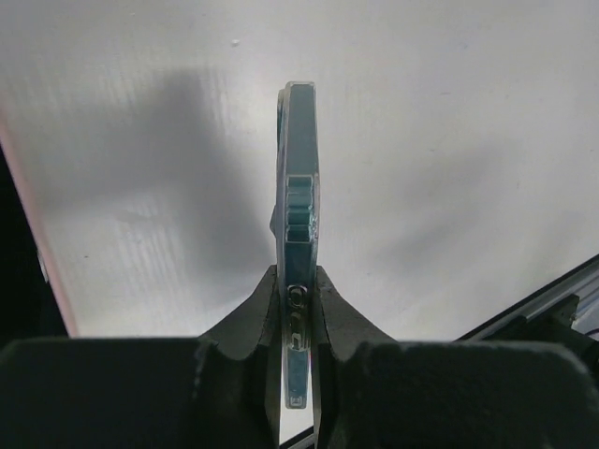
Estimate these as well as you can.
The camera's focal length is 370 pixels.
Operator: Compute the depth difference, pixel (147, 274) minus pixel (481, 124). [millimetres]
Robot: -116 mm
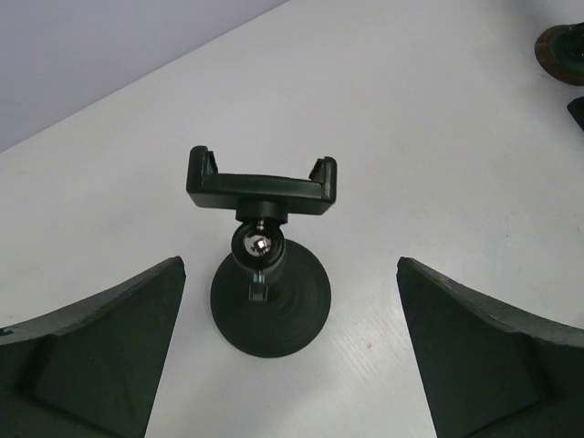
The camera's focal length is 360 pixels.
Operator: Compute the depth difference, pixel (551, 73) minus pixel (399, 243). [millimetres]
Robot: 77 mm
